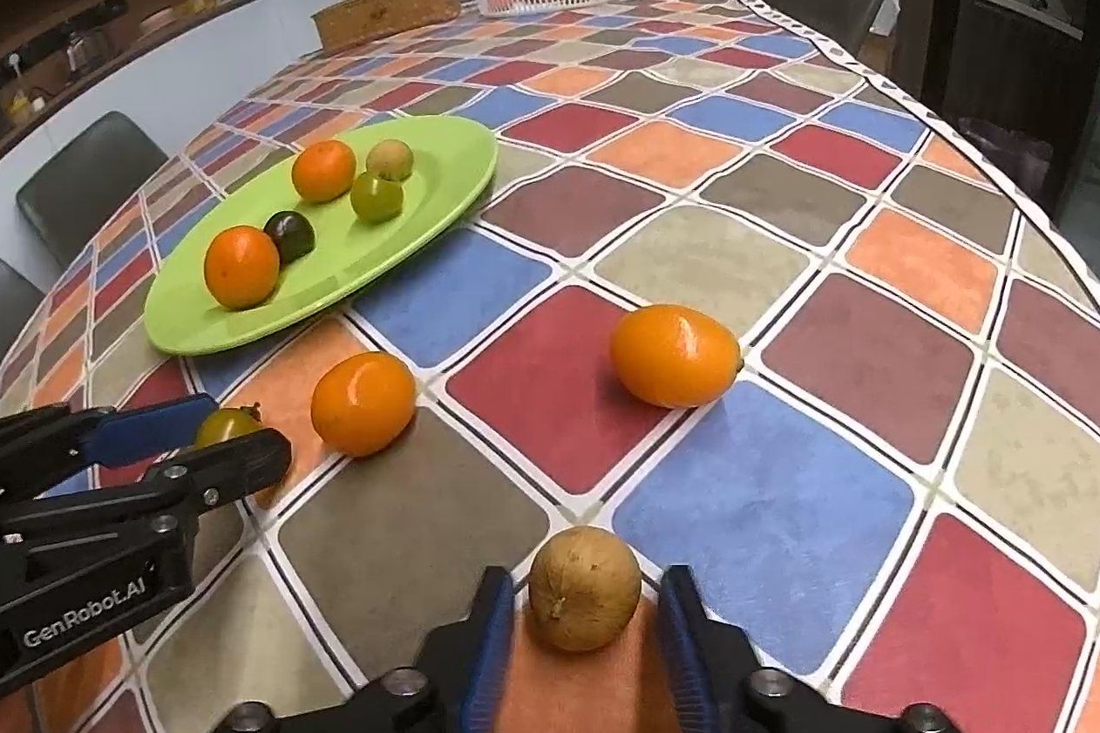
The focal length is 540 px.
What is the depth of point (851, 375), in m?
0.16
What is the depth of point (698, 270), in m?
0.20
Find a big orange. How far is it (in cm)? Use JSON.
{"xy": [362, 399], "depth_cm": 14.7}
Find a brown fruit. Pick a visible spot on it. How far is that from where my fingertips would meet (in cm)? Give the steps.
Where the fingertips would meet: at (590, 584), depth ~ 12.9 cm
Brown fruit: at (585, 576), depth ~ 11.0 cm
Ahead = object depth - fingertip depth = 11.0 - 12.9 = -1.9 cm
Right of the fingertips ~ -0.1 cm
Down from the fingertips ~ -0.7 cm
Straight-line distance = sqrt(ahead**2 + right**2 + down**2) = sqrt((-1.9)**2 + (-0.1)**2 + (-0.7)**2) = 2.0 cm
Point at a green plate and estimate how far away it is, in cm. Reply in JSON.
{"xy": [454, 152], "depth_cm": 26.2}
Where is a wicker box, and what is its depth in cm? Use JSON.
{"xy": [415, 2], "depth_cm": 65.9}
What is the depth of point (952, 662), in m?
0.11
